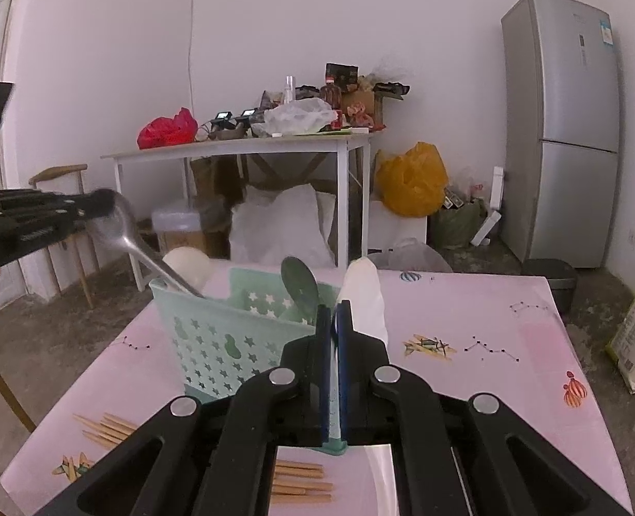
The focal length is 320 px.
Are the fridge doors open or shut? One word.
Shut

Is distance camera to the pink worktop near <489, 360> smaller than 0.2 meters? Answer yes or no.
No.

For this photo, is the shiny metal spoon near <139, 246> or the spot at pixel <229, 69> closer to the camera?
The shiny metal spoon near <139, 246>.

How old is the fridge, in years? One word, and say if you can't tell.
Unknown

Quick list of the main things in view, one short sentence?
A pink-topped table with a green basket, utensils and chopsticks, plus a cluttered white table, plastic bags, a fridge and black gripper parts.

